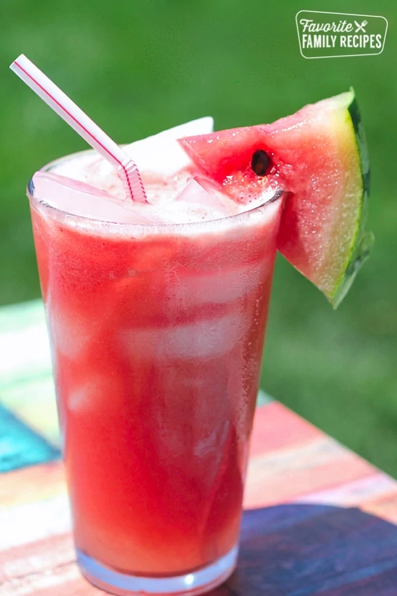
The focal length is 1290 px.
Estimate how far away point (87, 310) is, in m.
0.462
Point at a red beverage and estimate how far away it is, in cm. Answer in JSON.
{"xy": [155, 387], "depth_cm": 46.4}
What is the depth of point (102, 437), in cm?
47.9
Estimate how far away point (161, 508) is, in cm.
48.4
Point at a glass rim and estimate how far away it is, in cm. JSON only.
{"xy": [139, 226], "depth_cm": 44.1}
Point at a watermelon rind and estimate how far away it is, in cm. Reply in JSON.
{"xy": [361, 234], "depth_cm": 49.3}
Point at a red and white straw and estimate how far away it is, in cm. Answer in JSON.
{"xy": [81, 125], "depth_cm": 45.9}
